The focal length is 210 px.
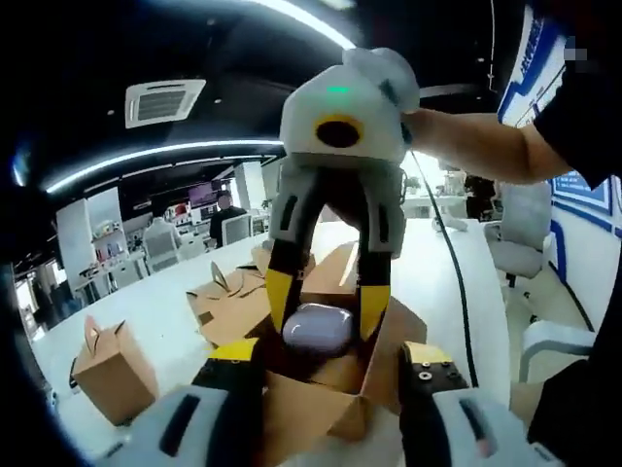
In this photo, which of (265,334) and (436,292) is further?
(436,292)

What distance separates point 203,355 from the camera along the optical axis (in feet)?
0.729

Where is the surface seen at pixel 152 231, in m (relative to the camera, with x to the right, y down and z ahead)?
(-2.143, -0.231, 1.834)

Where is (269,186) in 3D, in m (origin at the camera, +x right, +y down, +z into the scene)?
(-1.668, -1.888, 5.729)

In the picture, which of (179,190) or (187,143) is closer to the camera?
(187,143)

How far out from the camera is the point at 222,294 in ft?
0.693

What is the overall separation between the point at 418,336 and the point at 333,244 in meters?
0.540

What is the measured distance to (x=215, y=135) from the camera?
308.8 centimetres

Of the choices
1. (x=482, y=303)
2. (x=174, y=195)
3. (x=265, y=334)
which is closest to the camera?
(x=265, y=334)

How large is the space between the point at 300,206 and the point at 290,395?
4.77 inches

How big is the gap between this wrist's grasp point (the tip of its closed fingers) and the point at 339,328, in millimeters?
12

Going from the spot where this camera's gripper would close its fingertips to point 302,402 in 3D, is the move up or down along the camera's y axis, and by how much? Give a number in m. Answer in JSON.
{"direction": "down", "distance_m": 0.022}

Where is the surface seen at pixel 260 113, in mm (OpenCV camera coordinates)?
(-1166, -2455, 2946)

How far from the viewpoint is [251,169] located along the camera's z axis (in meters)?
5.469

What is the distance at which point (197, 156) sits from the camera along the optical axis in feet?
12.197

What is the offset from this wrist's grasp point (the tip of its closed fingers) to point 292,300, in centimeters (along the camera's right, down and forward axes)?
(-2.2, -1.4, 2.1)

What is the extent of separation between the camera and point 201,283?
507 mm

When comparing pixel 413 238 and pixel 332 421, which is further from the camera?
pixel 413 238

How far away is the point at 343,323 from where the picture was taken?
0.429 feet

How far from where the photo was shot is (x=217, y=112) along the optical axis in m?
2.331

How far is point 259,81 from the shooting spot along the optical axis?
1.957 m

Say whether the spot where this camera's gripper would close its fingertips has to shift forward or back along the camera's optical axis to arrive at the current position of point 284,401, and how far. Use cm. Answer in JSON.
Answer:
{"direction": "back", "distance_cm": 4.6}

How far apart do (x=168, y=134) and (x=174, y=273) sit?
3182 mm

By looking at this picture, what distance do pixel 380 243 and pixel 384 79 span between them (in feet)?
0.356

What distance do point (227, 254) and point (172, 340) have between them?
0.603 metres

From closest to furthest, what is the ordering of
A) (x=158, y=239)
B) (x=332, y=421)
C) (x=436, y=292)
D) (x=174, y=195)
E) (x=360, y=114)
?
(x=332, y=421), (x=360, y=114), (x=436, y=292), (x=158, y=239), (x=174, y=195)

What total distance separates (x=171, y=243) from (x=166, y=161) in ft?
8.826
